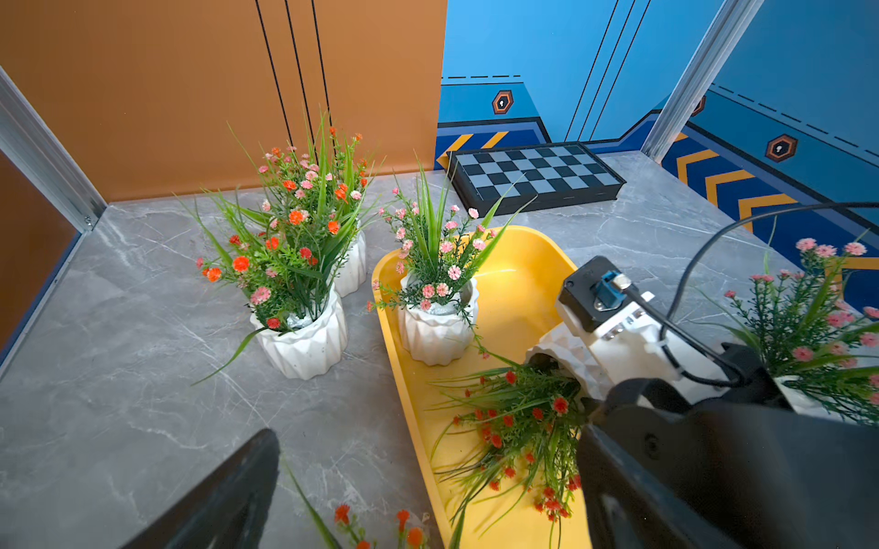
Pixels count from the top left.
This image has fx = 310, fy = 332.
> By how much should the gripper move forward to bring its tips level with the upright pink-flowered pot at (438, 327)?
Roughly 0.195 metres.
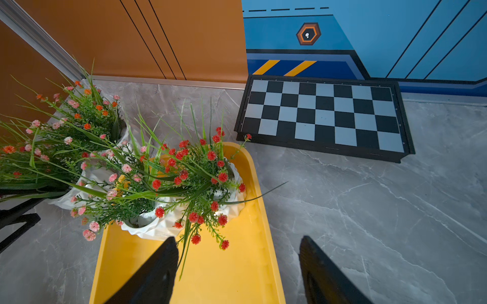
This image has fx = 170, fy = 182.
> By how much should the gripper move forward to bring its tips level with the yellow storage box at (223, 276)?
Roughly 0.096 metres.
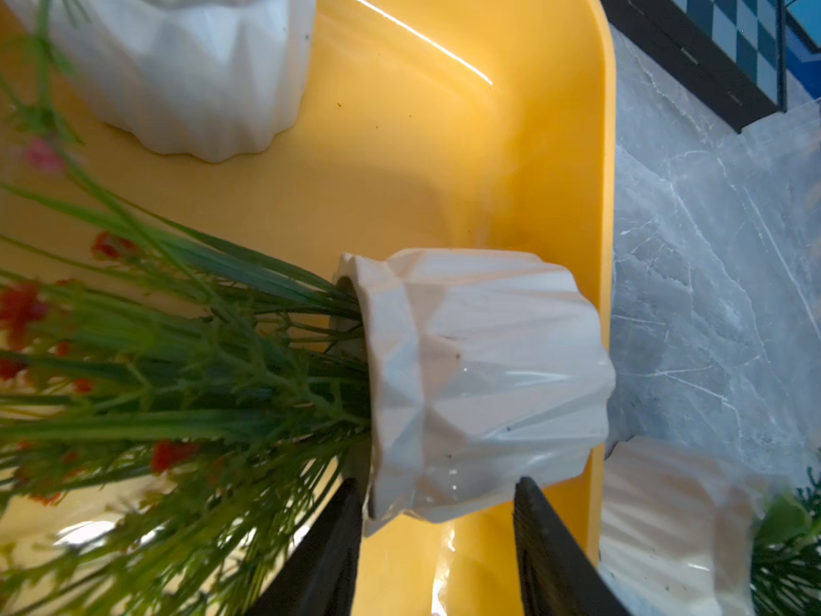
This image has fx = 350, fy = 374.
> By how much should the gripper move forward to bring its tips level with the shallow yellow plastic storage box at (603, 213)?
Roughly 0.094 metres.
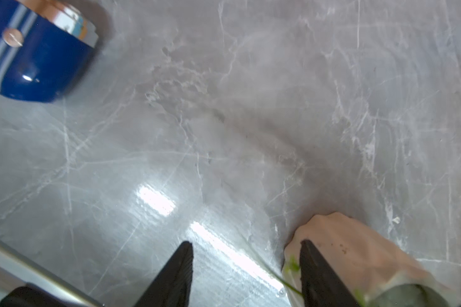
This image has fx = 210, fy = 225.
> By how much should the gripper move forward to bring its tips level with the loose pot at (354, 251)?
Roughly 0.025 metres.
